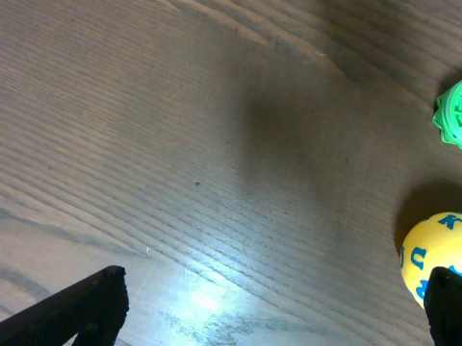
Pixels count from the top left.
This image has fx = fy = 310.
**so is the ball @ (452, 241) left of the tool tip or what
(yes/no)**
No

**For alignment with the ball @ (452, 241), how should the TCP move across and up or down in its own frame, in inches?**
right by 4.1, then down by 1.6

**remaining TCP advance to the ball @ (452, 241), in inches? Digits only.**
2.9

